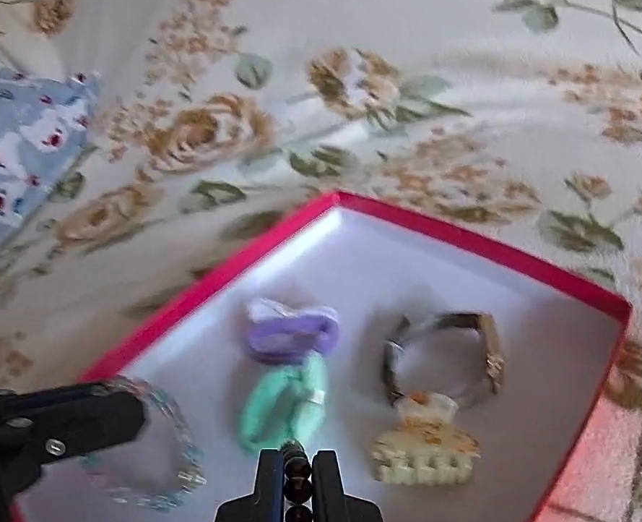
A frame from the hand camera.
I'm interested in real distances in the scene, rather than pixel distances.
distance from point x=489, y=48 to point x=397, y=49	0.10 metres
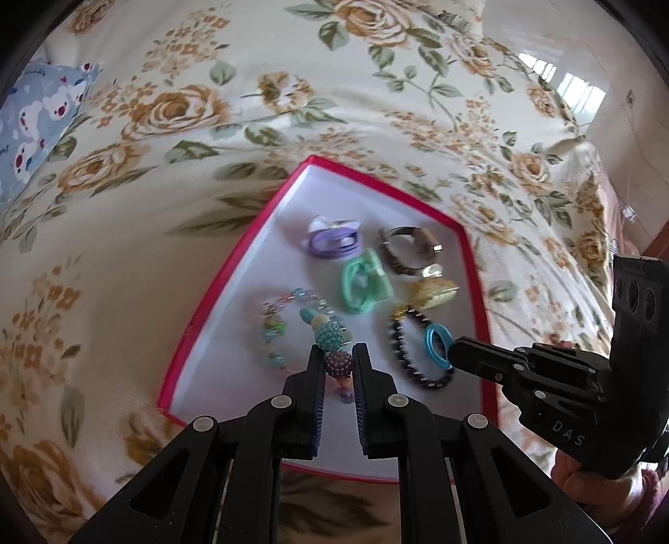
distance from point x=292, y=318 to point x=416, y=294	0.11 metres
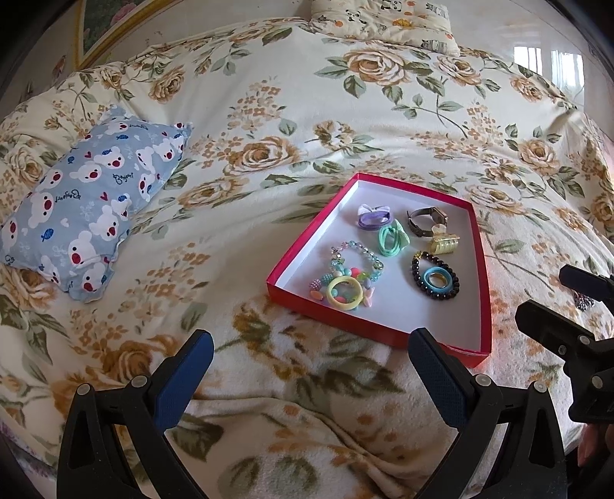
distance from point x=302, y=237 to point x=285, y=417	0.19 metres
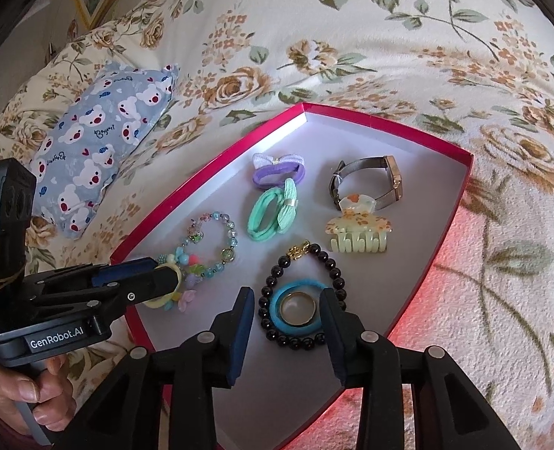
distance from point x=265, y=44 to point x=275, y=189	0.40 metres
